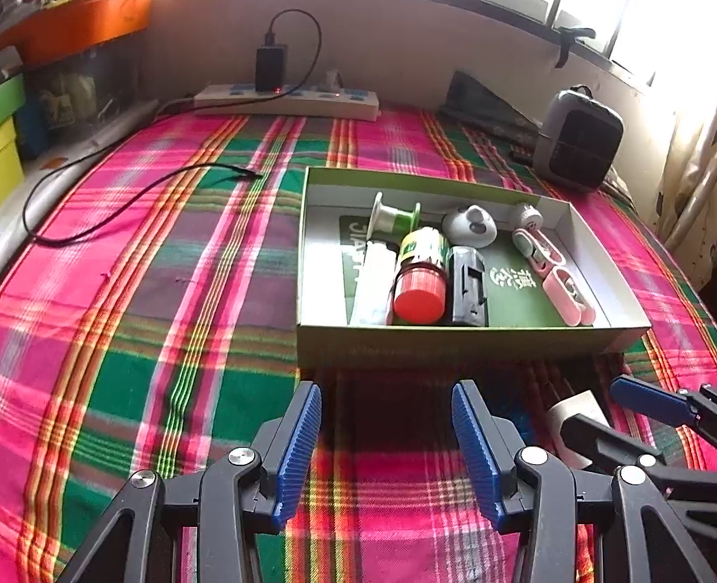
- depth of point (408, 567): 4.3 in
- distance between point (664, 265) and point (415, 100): 17.9 in
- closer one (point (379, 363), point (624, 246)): Point (379, 363)
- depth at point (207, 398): 6.0 in
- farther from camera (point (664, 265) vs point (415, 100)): Point (415, 100)
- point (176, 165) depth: 11.5 in
